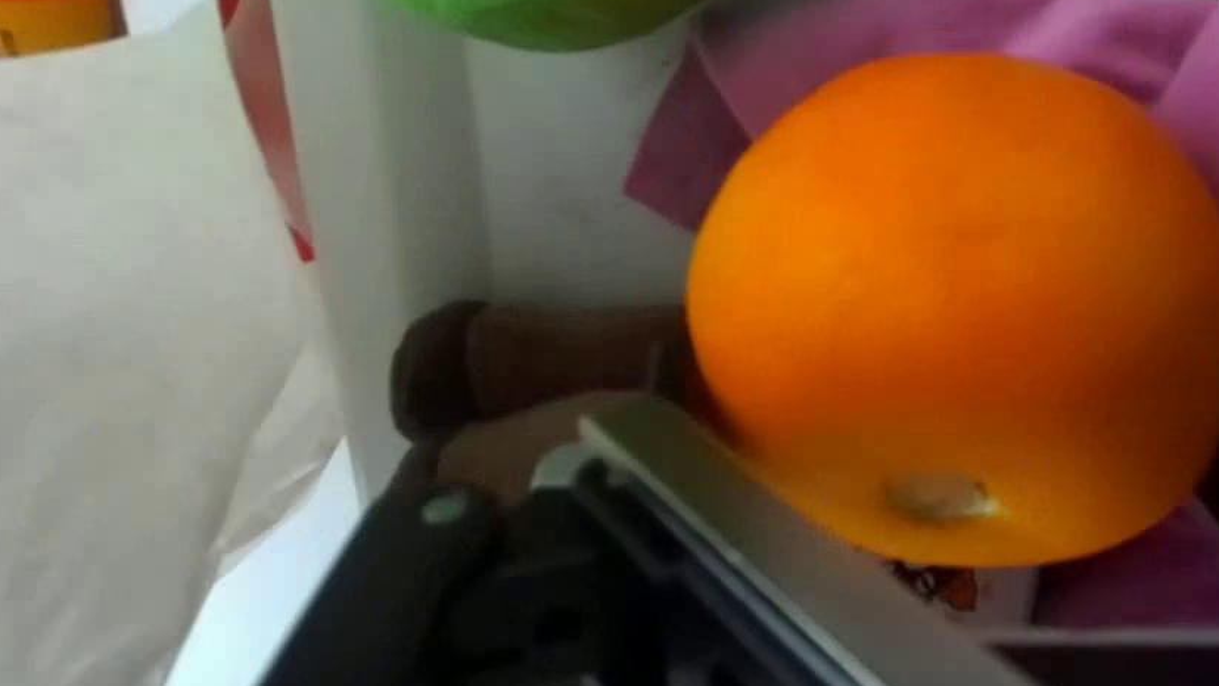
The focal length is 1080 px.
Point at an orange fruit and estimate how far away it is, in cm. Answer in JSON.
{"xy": [967, 279], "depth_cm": 12.0}
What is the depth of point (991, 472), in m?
0.128
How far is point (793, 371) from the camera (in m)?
0.128
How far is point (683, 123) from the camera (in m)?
0.224
